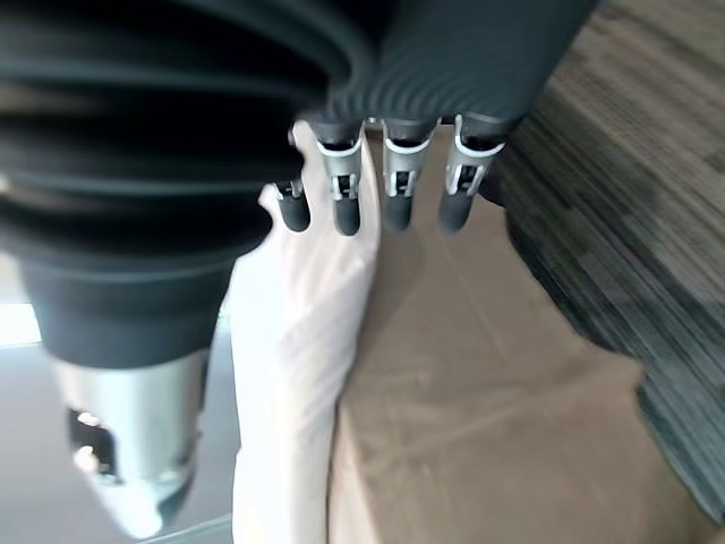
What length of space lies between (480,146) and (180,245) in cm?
9.4

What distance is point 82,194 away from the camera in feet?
0.182

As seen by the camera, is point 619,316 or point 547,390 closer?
point 547,390

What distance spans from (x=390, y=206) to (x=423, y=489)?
0.979 feet

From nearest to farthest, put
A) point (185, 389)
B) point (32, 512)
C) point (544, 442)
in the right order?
1. point (185, 389)
2. point (544, 442)
3. point (32, 512)

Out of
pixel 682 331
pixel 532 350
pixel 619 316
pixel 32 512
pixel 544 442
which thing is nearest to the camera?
pixel 544 442

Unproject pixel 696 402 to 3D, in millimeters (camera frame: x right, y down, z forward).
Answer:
(486, 157, 491)

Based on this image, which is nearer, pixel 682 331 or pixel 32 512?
pixel 682 331

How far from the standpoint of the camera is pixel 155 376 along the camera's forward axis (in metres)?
0.079

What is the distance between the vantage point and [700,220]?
47.3cm

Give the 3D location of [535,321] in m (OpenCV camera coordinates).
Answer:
(0.234, 0.039, 0.443)

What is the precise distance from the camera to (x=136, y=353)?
7.3cm

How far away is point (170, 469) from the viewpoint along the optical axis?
108mm

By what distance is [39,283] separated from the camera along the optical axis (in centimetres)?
6.2

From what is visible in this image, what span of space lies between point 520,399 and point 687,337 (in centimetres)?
31.1

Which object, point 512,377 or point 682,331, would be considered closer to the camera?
point 512,377

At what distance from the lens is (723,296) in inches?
18.09

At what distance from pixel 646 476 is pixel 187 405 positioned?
0.477 meters

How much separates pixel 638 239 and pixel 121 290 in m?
0.674

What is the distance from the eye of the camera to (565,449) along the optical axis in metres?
0.363

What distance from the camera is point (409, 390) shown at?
391mm

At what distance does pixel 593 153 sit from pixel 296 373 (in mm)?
579

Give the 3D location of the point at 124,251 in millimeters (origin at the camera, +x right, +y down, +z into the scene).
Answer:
(-36, -6, 58)
